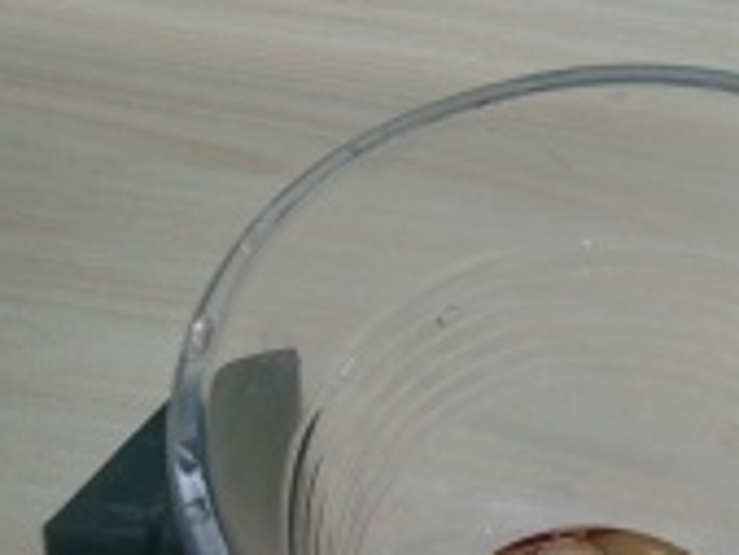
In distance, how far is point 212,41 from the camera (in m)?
0.271

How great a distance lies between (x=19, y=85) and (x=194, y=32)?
0.046 m

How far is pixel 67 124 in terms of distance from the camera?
25.2 cm

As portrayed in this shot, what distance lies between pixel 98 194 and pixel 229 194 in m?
0.030

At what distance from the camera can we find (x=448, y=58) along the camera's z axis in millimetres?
255

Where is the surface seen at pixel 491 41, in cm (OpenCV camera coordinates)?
(3.4, -6.3, 25.9)

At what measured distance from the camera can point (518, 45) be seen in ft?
0.840

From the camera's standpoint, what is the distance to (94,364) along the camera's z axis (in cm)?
19.8

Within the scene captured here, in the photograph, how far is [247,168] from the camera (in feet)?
0.766

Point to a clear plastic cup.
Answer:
(653,456)

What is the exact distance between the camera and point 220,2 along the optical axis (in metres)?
0.283

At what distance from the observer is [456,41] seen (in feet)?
0.854

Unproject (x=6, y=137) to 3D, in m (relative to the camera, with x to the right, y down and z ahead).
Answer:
(-0.086, -0.033, 0.251)

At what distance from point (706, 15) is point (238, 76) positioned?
12.8cm
